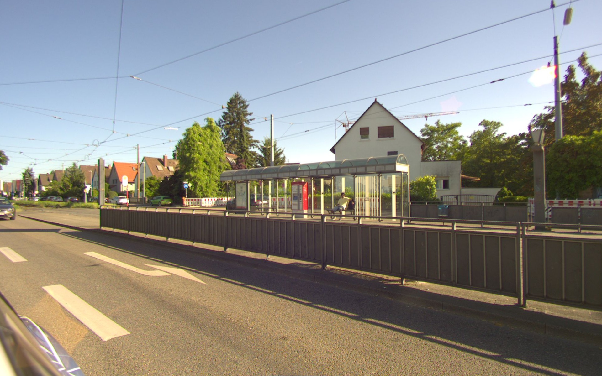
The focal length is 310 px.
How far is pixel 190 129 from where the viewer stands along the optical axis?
44020 millimetres

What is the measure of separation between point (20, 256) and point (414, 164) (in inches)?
1022

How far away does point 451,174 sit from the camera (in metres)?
32.4

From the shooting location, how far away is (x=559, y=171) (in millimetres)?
17657

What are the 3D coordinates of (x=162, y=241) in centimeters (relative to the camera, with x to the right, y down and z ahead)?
(-395, 156, 924)

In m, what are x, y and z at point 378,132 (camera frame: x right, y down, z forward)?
(9.16, -5.89, 34.74)

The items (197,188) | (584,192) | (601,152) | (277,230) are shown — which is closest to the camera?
(277,230)

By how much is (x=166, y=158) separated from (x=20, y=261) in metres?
70.4

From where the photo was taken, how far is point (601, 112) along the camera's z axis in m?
20.1

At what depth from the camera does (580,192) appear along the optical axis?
17611mm

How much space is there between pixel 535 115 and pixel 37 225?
58.2m

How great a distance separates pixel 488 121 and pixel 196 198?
4079cm

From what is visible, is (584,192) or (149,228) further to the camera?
(584,192)

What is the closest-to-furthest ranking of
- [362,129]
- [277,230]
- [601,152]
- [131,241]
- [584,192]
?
[277,230], [131,241], [601,152], [584,192], [362,129]

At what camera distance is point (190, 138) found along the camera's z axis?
43927 mm

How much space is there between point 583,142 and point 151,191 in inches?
2107

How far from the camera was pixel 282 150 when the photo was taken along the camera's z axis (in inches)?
2491

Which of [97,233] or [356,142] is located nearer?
[97,233]

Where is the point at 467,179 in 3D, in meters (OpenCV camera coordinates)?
(20.07, -0.90, 36.68)

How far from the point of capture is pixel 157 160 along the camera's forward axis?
72.8 m

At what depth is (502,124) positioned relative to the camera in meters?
40.5

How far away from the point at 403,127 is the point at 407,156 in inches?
125

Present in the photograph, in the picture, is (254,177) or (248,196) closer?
(254,177)
